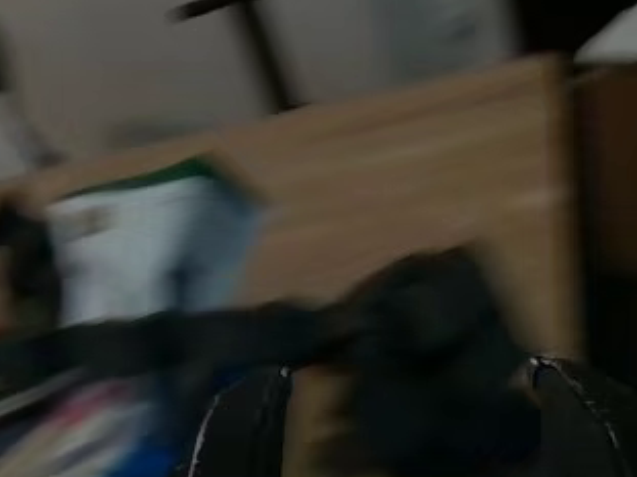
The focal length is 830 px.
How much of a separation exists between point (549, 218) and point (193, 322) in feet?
0.730

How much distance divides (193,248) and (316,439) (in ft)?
0.316

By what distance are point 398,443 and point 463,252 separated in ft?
0.258

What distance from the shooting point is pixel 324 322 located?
28.9cm

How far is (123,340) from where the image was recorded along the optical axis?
311 millimetres

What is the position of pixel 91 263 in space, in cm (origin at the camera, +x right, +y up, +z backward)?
(-9.6, -1.1, -35.6)

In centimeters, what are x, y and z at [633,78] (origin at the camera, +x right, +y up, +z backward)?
(13.1, 6.6, -34.2)

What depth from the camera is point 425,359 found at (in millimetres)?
277

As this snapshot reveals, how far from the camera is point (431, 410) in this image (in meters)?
0.262

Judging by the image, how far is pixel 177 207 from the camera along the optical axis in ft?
1.177

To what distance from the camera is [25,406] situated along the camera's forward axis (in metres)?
0.319

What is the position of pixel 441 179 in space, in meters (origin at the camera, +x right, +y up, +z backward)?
(0.075, 0.036, -0.505)

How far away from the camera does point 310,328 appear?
0.288m

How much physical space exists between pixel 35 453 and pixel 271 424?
0.779 ft

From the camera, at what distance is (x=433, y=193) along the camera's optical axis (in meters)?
0.492

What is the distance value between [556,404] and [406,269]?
20.6cm

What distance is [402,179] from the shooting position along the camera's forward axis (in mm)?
516
